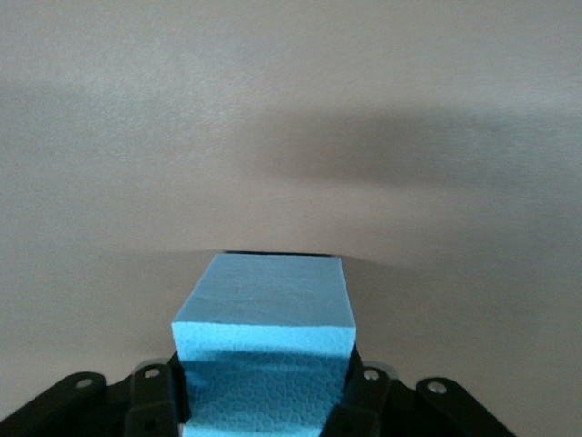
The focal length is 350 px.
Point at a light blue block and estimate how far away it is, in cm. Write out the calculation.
Location: (264, 330)
Endpoints: (176, 345), (353, 345)
Apparent size = 353 - 176 = 177 px
Real size ~ 6.0 cm
Depth = focal length * real size / apparent size = 350 * 6.0 / 177 = 11.9 cm
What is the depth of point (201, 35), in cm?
14.4
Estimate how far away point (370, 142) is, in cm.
15.2
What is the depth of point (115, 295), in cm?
17.7
